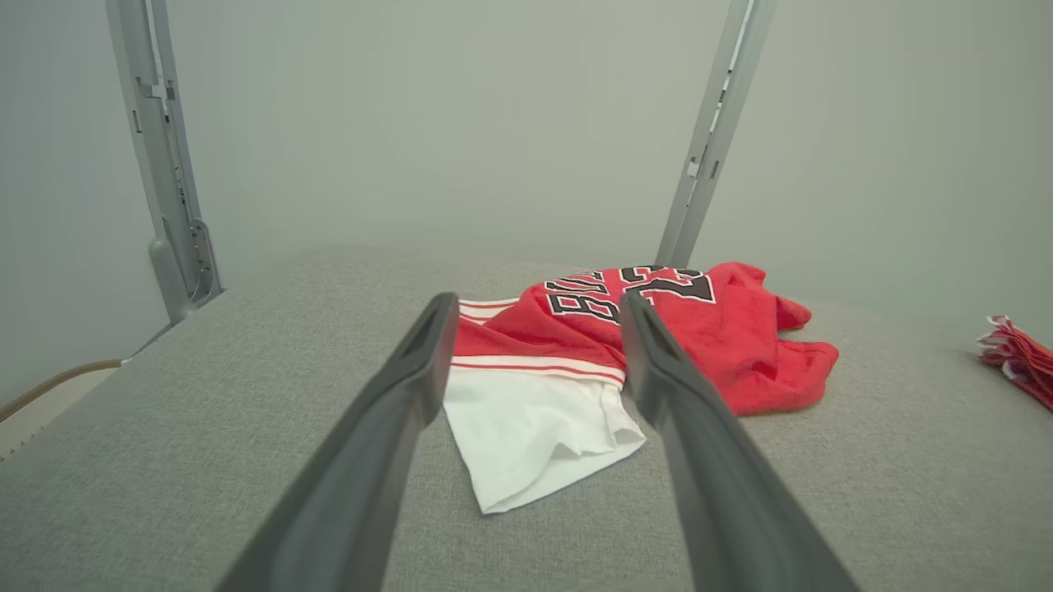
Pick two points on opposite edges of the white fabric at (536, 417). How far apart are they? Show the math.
Real size ≈ 12.2 cm
Endpoints: (458, 447), (618, 388)
Size in pixels = sqrt((618 - 458)^2 + (447 - 388)^2) = 171 px
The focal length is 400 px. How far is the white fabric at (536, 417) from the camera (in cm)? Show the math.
Depth = focal length * real size / size in pixels = 400 * 12.2 / 171 = 28.5 cm
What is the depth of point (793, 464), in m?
0.276
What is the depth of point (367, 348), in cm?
32.8
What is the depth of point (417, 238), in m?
0.846
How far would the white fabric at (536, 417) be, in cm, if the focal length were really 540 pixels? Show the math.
Depth = focal length * real size / size in pixels = 540 * 12.2 / 171 = 38.5 cm
